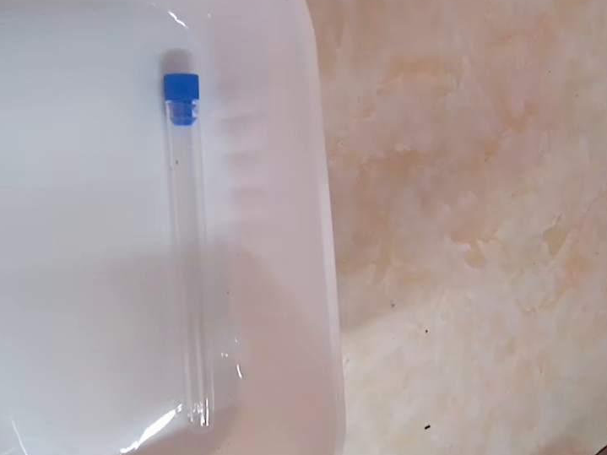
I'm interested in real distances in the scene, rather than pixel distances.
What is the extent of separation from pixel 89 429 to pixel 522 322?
0.359 metres

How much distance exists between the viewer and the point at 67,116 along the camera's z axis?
0.748 feet

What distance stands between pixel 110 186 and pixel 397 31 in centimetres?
20.1

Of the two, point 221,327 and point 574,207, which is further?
point 574,207

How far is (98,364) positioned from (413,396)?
231 mm

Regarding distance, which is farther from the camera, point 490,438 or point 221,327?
point 490,438

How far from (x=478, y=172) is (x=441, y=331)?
0.109 metres

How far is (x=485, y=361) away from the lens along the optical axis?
0.447 meters

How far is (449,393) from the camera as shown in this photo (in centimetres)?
42.0

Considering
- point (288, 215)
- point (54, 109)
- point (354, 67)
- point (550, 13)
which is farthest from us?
point (550, 13)

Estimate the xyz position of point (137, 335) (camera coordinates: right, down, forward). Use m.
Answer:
(-0.078, 0.047, 0.255)

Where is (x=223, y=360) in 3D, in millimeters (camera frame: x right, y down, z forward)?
(-42, 65, 287)

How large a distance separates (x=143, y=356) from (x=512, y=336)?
323 mm

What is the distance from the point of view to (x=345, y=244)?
34.0cm

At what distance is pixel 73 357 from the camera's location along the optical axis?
9.28 inches

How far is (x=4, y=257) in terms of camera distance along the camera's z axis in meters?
0.216

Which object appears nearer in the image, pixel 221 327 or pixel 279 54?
pixel 279 54

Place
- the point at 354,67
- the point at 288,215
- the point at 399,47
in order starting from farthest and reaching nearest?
the point at 399,47, the point at 354,67, the point at 288,215

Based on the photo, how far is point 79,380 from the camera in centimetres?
23.8

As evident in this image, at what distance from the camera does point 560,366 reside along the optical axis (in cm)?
52.5

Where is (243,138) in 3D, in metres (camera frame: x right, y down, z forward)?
(-0.029, -0.037, 0.262)

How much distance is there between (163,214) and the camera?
25.8cm

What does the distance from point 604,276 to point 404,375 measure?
0.942 ft
